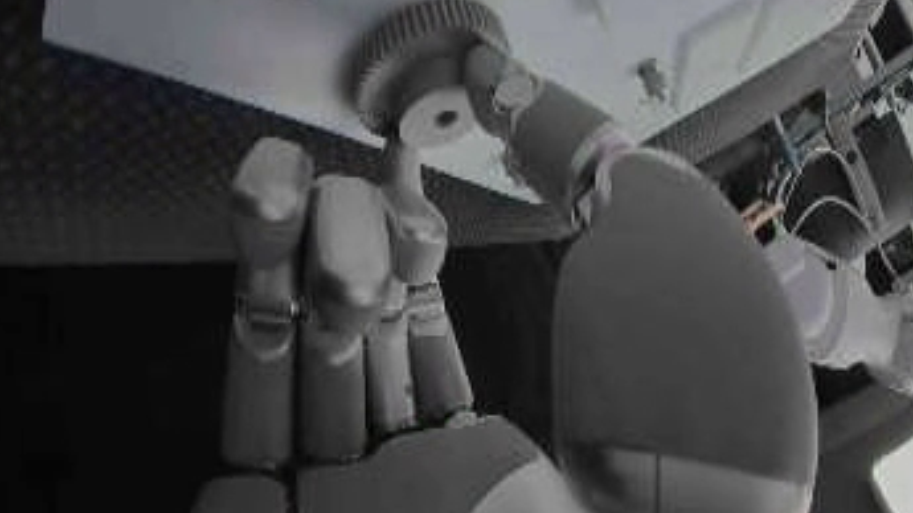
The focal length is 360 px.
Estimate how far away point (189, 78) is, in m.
0.088
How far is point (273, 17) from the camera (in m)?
0.087
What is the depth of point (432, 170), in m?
0.227
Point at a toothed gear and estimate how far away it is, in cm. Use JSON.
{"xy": [427, 30], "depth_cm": 10.5}
